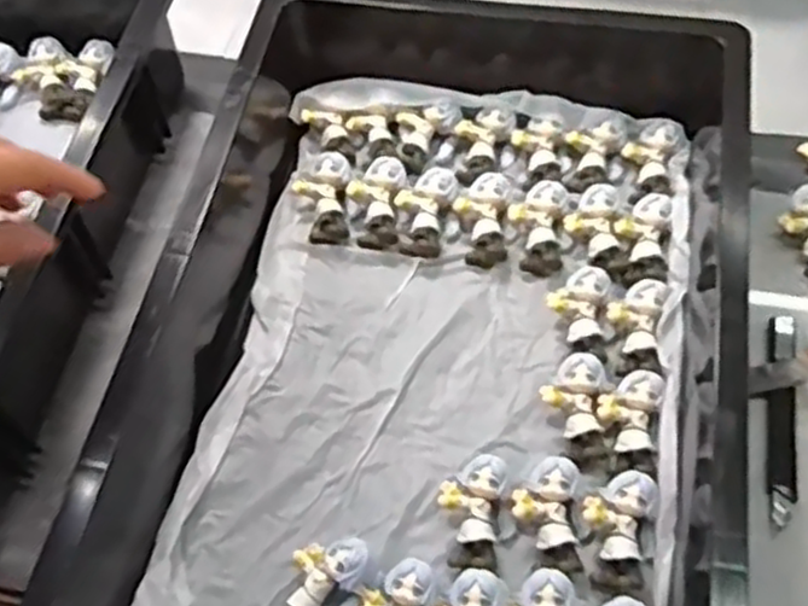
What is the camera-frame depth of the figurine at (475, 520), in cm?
45.9
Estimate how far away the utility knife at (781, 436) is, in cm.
49.4
